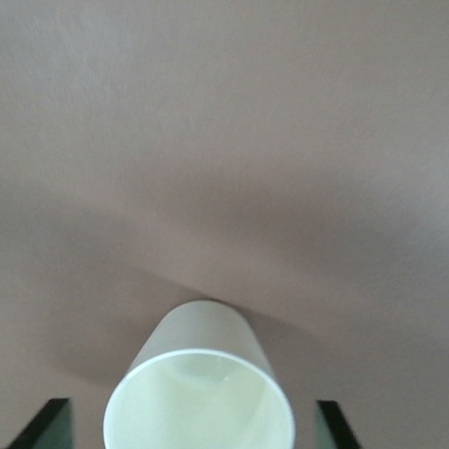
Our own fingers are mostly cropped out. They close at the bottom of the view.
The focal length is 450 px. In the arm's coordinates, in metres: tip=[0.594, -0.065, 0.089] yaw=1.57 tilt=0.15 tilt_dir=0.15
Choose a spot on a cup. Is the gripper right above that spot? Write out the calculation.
Cup: at (185, 448)
Going straight down, the gripper lands at: (198, 326)
Gap right in the picture ~ -0.007 m
Gap up in the picture ~ -0.036 m
Picture right, in the arm's axes = (cos(yaw), sin(yaw)) = (cos(1.57), sin(1.57)) = (0.001, 1.000)
Picture up, in the arm's axes = (-sin(yaw), cos(yaw)) = (-1.000, 0.001)
Move = gap right * picture right + gap up * picture up = -0.007 * (0.001, 1.000) + (-0.036) * (-1.000, 0.001) = (0.036, -0.007) m
Target = tip + move = (0.594, -0.065) + (0.036, -0.007) = (0.630, -0.072) m
Length of the move = sqrt(0.036**2 + (-0.007)**2) = 0.037 m
Lined up (within 0.02 m)? 0.037 >= 0.02, so no
